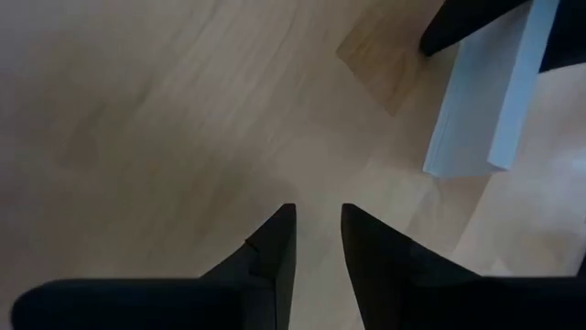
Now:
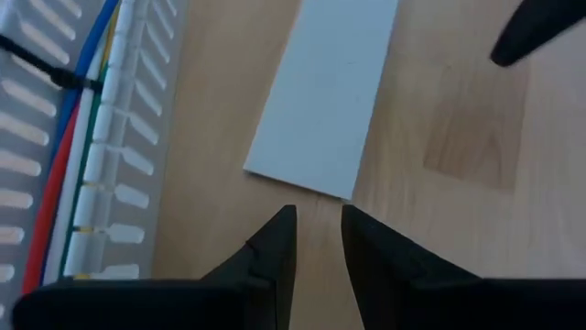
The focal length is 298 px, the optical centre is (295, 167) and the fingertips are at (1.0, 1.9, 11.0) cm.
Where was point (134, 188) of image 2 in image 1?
out of view
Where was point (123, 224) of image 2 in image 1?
out of view
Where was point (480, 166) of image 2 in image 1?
[381, 82]
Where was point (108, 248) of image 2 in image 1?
out of view
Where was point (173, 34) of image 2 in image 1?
out of view
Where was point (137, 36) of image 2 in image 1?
out of view
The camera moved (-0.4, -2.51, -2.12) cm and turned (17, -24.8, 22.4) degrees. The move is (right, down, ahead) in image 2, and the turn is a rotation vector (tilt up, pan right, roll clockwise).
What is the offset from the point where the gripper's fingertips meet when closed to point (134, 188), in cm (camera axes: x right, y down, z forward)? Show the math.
Match in image 1: out of view, so can't triangulate
Depth by eye: about 11.5 cm
Right of the camera = (x - centre x) * depth / focal length = (134 - 295) * 11.5 / 298 = -6.2 cm
Down from the camera = (y - centre y) * depth / focal length = (188 - 167) * 11.5 / 298 = 0.8 cm
Offset = (right, down, depth) - fingertips = (-6.2, 0.8, 11.5) - (1.0, 1.9, 11.0) = (-7.2, -1.1, 0.5) cm
Is that point where the fingertips would close? no
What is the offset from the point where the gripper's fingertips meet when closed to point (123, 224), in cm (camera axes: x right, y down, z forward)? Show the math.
Match in image 1: out of view, so can't triangulate
Depth by eye: about 10.8 cm
Right of the camera = (x - centre x) * depth / focal length = (123 - 295) * 10.8 / 298 = -6.2 cm
Down from the camera = (y - centre y) * depth / focal length = (224 - 167) * 10.8 / 298 = 2.1 cm
Offset = (right, down, depth) - fingertips = (-6.2, 2.1, 10.8) - (1.0, 1.9, 11.0) = (-7.2, 0.2, -0.2) cm
Is that point where the fingertips would close? no
